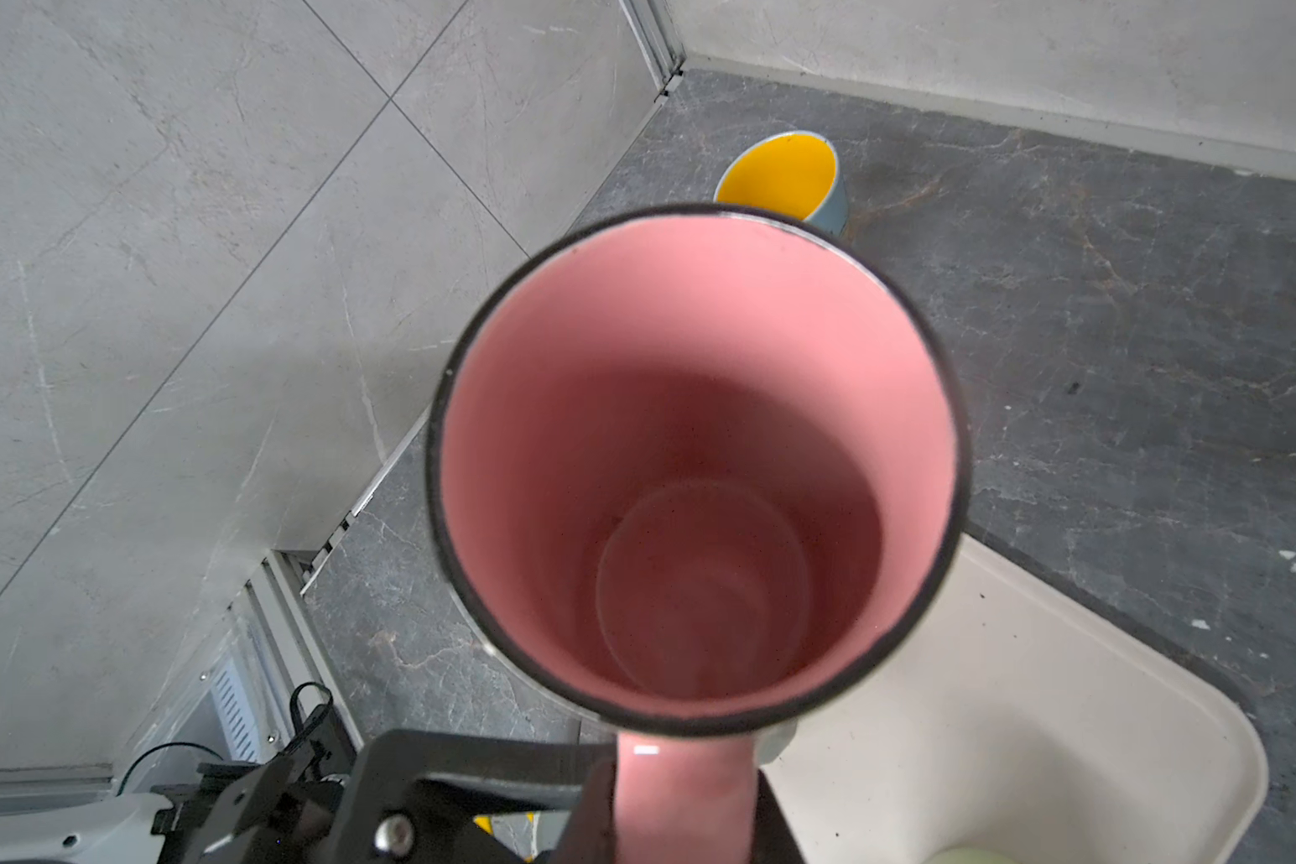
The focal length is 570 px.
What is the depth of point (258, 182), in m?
0.492
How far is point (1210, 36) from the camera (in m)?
0.353
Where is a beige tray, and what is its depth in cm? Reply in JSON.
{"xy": [1028, 738], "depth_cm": 30.6}
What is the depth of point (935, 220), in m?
0.445
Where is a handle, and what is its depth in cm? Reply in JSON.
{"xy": [687, 784], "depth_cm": 7.9}
